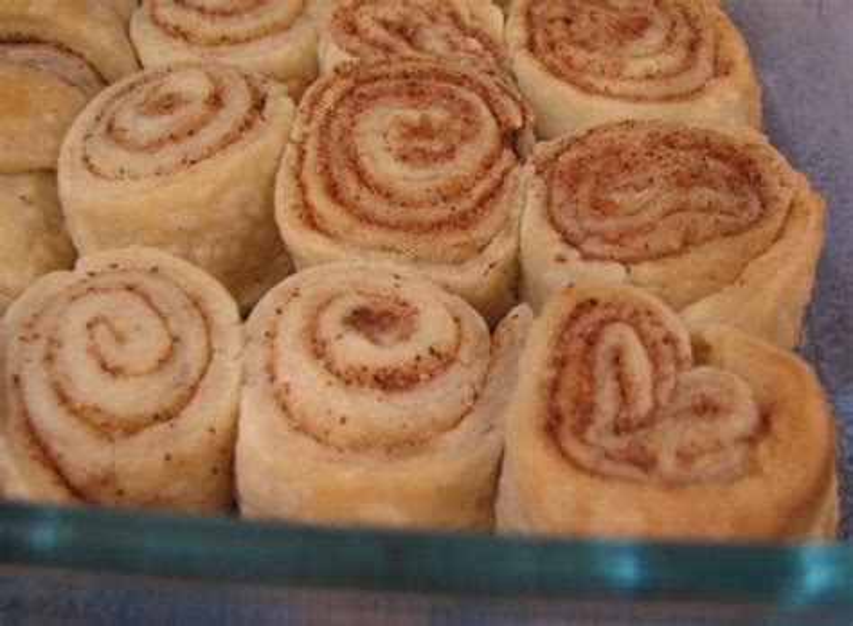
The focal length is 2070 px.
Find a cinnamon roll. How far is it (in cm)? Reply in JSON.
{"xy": [663, 430], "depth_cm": 41.6}
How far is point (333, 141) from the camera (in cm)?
49.2
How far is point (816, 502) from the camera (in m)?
0.41
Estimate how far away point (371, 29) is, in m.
0.53
